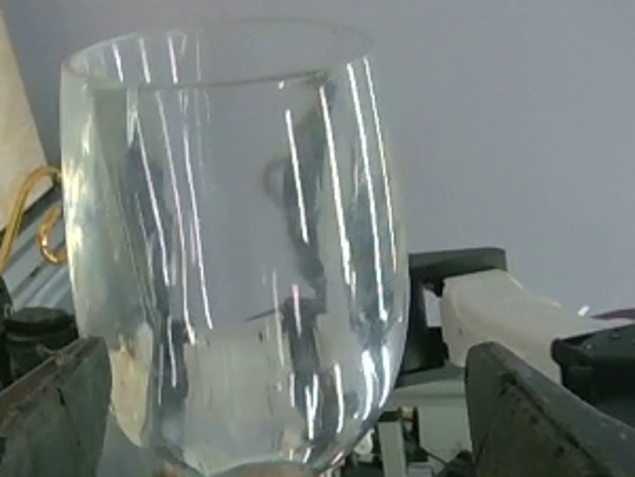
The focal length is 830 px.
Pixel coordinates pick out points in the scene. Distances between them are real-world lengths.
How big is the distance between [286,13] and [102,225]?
706 millimetres

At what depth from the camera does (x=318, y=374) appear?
5.89 inches

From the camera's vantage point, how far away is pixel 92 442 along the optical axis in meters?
0.136

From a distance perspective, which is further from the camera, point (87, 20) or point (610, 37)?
point (87, 20)

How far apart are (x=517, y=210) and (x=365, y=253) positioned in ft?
2.440

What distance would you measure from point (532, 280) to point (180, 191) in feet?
2.612

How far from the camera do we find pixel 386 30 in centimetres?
80.5

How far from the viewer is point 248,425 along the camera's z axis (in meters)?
0.150

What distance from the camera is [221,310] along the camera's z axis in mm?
143

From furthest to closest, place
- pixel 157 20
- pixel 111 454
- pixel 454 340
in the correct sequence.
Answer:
pixel 111 454 → pixel 157 20 → pixel 454 340

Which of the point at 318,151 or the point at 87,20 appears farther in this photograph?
the point at 87,20

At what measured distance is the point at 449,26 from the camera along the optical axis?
2.607 ft

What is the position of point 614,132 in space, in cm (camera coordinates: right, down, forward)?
(28.7, -10.2, 81.2)

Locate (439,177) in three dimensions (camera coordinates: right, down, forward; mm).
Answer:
(125, -63, 861)

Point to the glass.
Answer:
(231, 251)

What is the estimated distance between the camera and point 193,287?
0.142 metres

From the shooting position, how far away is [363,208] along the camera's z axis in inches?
5.67

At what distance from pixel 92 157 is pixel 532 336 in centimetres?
37.2
